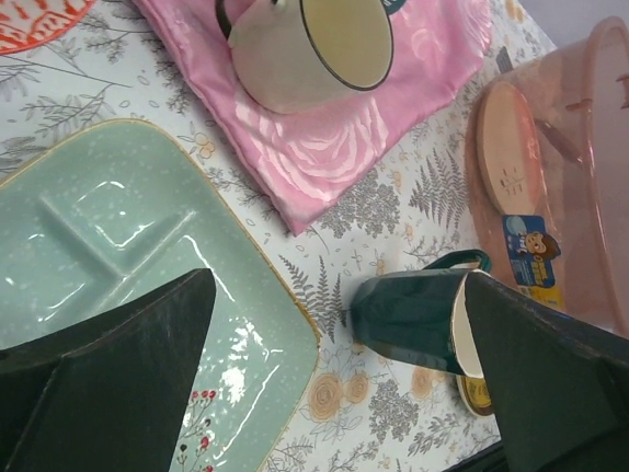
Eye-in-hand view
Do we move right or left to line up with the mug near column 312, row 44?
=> Left!
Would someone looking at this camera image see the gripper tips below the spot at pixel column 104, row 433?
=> Nope.
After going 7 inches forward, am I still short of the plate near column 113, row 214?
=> Nope
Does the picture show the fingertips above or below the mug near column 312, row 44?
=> In the picture, the fingertips are below the mug near column 312, row 44.
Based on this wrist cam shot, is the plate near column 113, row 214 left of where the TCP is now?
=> Yep
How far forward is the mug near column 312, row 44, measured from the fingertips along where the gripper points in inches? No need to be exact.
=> 6 inches along the approach axis.
